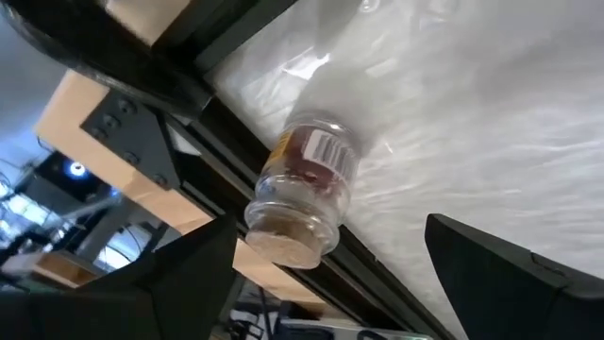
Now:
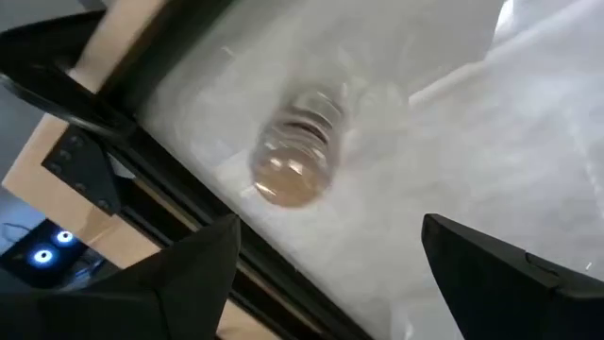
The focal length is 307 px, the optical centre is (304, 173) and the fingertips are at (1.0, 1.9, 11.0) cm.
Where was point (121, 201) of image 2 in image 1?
[179, 177]
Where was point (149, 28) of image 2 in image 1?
out of view
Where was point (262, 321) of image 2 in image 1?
[325, 297]
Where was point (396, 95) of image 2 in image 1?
out of view
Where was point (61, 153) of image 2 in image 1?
[105, 118]
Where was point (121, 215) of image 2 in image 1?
[179, 190]
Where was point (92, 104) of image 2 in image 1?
[146, 63]
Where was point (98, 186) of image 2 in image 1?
[152, 159]
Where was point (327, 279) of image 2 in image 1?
[408, 269]
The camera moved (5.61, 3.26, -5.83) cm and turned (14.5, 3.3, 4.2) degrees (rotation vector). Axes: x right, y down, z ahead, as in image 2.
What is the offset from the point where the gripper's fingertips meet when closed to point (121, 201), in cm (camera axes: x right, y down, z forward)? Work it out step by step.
Same point in image 1: (179, 177)
Lens distortion: small
Without the rotation = (179, 177) rotated by (-14.5, -3.3, -4.2) degrees = (156, 268)
Shift in y = 268 - 201 = 67 px
Pixels from centre = 268 - 173 = 95 px
Depth = (focal length · move down - pixels from centre · move ahead) / shift = (307 · 3.26 - 95 · (-5.83)) / 67 = (1000.82 - (-553.85)) / 67 = 1554.67 / 67 = 23.2 cm
Right of the camera ≈ -14.1 cm
Down from the camera ≈ 2.1 cm
Offset = (right, down, depth) - fingertips = (-14.1, 2.1, 23.2) - (1.0, 1.9, 11.0) = (-15.1, 0.2, 12.2) cm
Would the fingertips close on that exact spot? no
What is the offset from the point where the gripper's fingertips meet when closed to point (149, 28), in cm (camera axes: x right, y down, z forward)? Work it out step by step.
Same point in image 1: out of view, so can't triangulate
Depth ≈ 16.1 cm
Right of the camera = (x - centre x) · depth / focal length = (149 - 304) · 16.1 / 307 = -8.1 cm
Down from the camera = (y - centre y) · depth / focal length = (28 - 173) · 16.1 / 307 = -7.6 cm
Offset = (right, down, depth) - fingertips = (-8.1, -7.6, 16.1) - (1.0, 1.9, 11.0) = (-9.1, -9.5, 5.1) cm
Would the fingertips close on that exact spot? no
